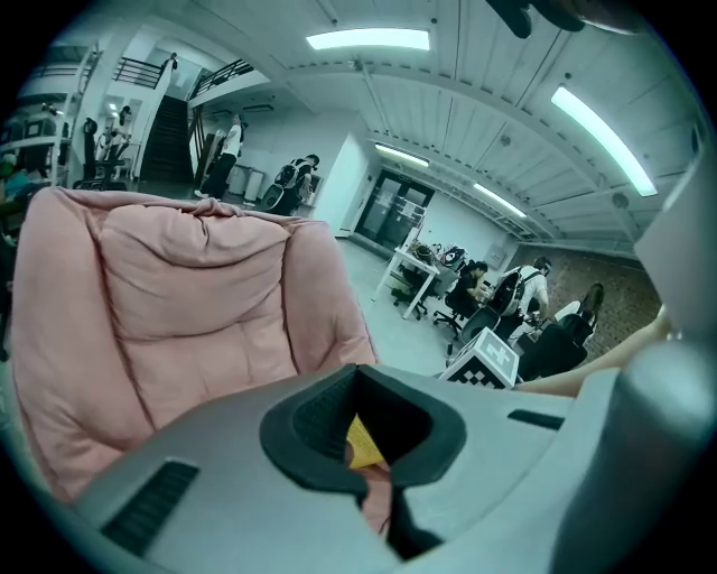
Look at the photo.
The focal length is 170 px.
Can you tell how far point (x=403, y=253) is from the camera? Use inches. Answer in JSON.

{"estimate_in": 76.8}

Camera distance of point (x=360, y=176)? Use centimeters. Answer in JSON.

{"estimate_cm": 386.1}

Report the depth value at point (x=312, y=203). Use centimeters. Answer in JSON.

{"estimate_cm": 312.9}

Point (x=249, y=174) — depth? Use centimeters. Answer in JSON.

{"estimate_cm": 318.0}

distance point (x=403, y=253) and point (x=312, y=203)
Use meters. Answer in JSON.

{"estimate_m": 2.244}

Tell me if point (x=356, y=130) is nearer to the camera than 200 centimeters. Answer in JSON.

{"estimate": false}

